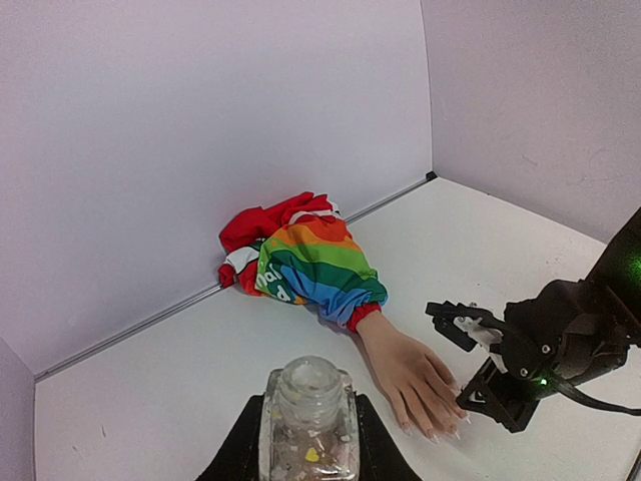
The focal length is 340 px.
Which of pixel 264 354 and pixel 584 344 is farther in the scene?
pixel 264 354

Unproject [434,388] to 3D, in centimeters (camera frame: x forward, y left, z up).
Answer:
(37.6, -15.2, -19.1)

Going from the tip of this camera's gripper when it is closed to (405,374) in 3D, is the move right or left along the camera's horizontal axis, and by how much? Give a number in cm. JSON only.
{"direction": "right", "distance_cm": 11.7}

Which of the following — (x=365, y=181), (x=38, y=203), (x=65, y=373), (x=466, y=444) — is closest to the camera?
(x=466, y=444)

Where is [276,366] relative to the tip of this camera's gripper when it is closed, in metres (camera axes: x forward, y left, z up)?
(0.386, 0.052, -0.144)

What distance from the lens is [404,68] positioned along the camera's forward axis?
0.759 meters

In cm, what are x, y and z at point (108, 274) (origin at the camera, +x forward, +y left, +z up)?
(56.0, 38.1, -7.4)

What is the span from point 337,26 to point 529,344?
0.674 m

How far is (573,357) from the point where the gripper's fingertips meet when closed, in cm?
18.2

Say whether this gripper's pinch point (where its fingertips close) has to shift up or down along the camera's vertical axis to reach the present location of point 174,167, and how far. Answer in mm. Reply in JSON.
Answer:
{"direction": "up", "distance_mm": 169}

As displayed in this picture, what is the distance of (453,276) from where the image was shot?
57.1 centimetres

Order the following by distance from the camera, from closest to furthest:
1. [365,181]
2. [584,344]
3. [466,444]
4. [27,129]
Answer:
[584,344]
[466,444]
[27,129]
[365,181]

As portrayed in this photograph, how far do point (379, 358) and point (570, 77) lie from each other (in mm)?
647

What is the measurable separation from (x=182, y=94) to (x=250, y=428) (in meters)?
0.568

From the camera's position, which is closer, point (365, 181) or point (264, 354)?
point (264, 354)

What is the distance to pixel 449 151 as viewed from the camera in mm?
875

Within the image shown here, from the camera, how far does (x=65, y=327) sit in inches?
21.16

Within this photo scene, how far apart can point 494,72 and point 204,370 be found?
844 millimetres

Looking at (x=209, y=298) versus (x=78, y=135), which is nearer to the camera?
(x=78, y=135)

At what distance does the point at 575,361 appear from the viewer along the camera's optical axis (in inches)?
6.46

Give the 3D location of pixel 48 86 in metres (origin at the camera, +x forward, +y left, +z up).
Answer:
(0.386, 0.410, 0.230)

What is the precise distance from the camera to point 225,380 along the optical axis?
1.533ft

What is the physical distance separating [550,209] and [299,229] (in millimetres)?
589

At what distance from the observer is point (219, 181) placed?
2.040 feet

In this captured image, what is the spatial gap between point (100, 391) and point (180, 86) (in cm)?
53.9

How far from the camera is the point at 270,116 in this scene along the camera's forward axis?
0.628 m

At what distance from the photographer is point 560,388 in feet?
0.568
